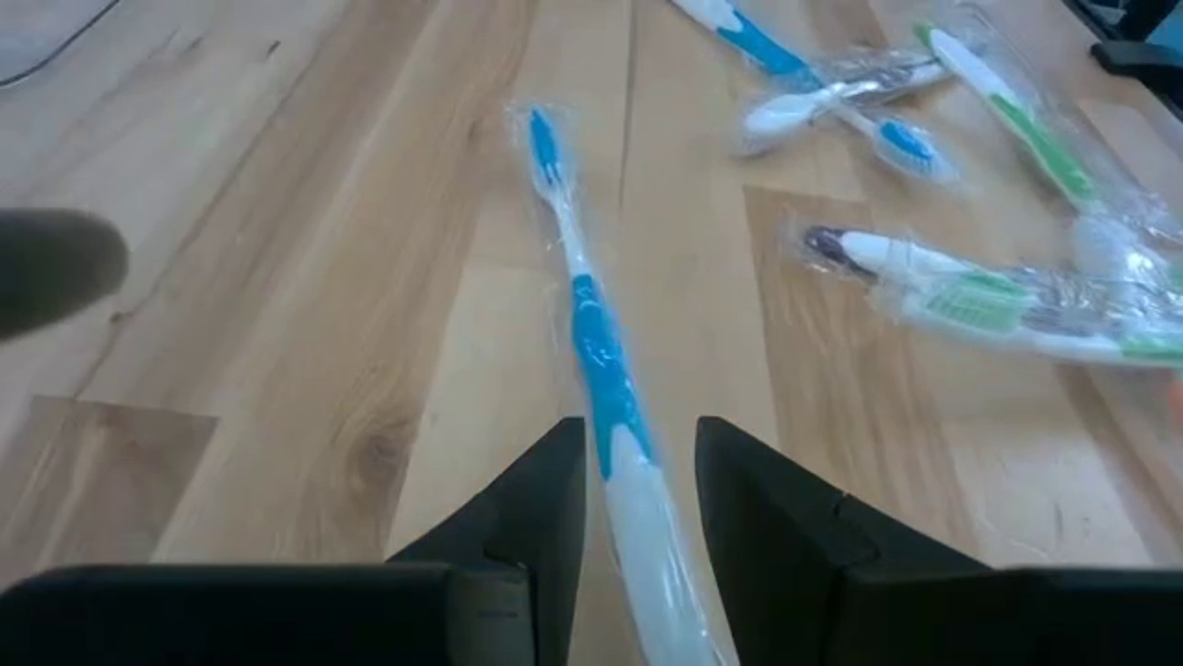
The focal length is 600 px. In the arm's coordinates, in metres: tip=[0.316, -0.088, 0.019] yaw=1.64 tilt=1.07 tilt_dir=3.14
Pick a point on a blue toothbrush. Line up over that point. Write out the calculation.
Blue toothbrush: pixel (642, 511)
Going straight down, the gripper lands at: (628, 502)
Gap right in the picture ≈ 0.003 m
Gap up in the picture ≈ -0.001 m
Picture right, in the arm's axes = (cos(yaw), sin(yaw)) = (cos(1.64), sin(1.64)) = (-0.069, 0.998)
Picture up, in the arm's axes = (-sin(yaw), cos(yaw)) = (-0.998, -0.069)
Move = gap right · picture right + gap up · picture up = 0.003 · (-0.069, 0.998) + (-0.001) · (-0.998, -0.069) = (0.001, 0.003) m
Goal = tip + move = (0.316, -0.088) + (0.001, 0.003) = (0.317, -0.085) m
Distance to move = √(0.001² + 0.003²) = 0.003 m
Lined up before the move (within 0.02 m)? 0.003 < 0.02, so yes
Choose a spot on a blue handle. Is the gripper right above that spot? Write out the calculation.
Blue handle: pixel (594, 326)
Going straight down, the gripper lands at: (628, 502)
Gap right in the picture ≈ -0.008 m
Gap up in the picture ≈ 0.049 m
Picture right, in the arm's axes = (cos(yaw), sin(yaw)) = (cos(1.64), sin(1.64)) = (-0.069, 0.998)
Picture up, in the arm's axes = (-sin(yaw), cos(yaw)) = (-0.998, -0.069)
Move = gap right · picture right + gap up · picture up = -0.008 · (-0.069, 0.998) + 0.049 · (-0.998, -0.069) = (-0.048, -0.011) m
Goal = tip + move = (0.316, -0.088) + (-0.048, -0.011) = (0.268, -0.099) m
Distance to move = √((-0.048)² + (-0.011)²) = 0.049 m
Lined up (within 0.02 m)? 0.049 ≥ 0.02, so no
